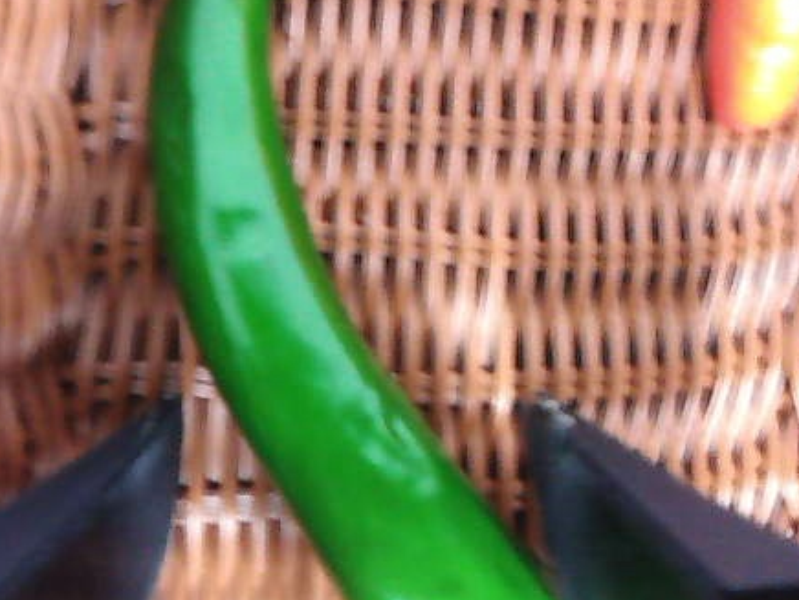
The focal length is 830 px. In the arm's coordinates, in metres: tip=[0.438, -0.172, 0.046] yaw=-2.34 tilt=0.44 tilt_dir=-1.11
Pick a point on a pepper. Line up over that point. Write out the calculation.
Pepper: at (288, 364)
Going straight down, the gripper lands at: (363, 454)
Error right in the image ~ -0.012 m
Error up in the image ~ 0.014 m
Image right, in the arm's axes = (cos(yaw), sin(yaw)) = (cos(-2.34), sin(-2.34)) = (-0.696, -0.718)
Image up, in the arm's axes = (-sin(yaw), cos(yaw)) = (0.718, -0.696)
Move = error right * image right + error up * image up = -0.012 * (-0.696, -0.718) + 0.014 * (0.718, -0.696) = (0.018, -0.001) m
Goal = tip + move = (0.438, -0.172) + (0.018, -0.001) = (0.456, -0.173) m
Length of the move = sqrt(0.018**2 + (-0.001)**2) = 0.018 m
Already lined up (within 0.02 m)? 0.018 < 0.02, so yes
